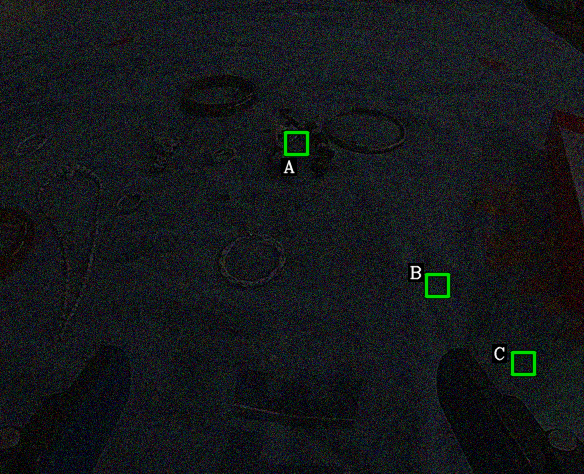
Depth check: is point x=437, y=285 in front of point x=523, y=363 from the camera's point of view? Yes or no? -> no
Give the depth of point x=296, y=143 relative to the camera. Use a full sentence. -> The distance between the lens and point x=296, y=143 is 33.6 centimeters.
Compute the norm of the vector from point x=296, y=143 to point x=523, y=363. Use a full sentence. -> Going straight from point x=296, y=143 to point x=523, y=363 covers 23.4 centimeters.
